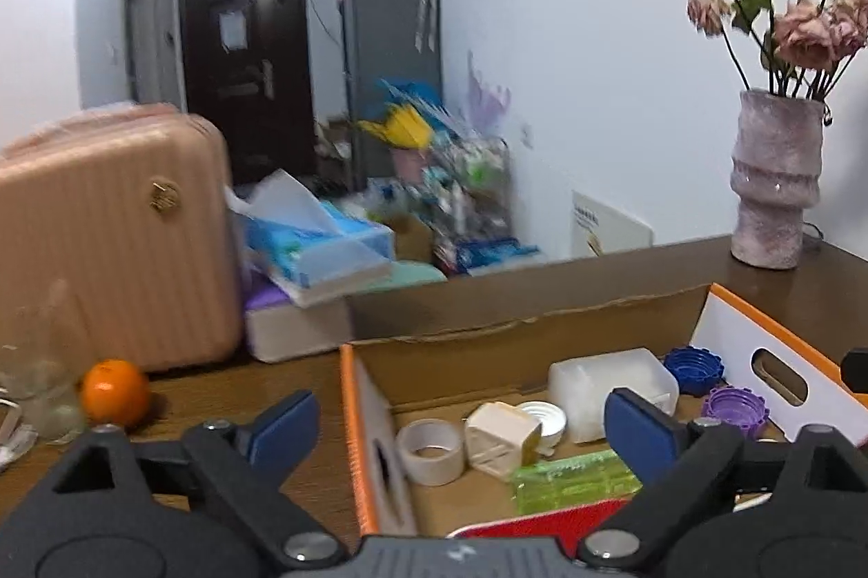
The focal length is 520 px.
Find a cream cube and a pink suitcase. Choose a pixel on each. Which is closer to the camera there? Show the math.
Cream cube: pixel (501, 439), depth ≈ 31.2 cm
Pink suitcase: pixel (94, 258), depth ≈ 37.0 cm
Comparison: 31.2 < 37.0
Closer to the camera: cream cube
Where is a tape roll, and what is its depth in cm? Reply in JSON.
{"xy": [429, 452], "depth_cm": 34.0}
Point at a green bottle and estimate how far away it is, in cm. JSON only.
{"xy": [574, 480], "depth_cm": 28.9}
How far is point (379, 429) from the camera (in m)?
0.326
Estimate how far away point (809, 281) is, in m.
0.587
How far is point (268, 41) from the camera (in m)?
4.010
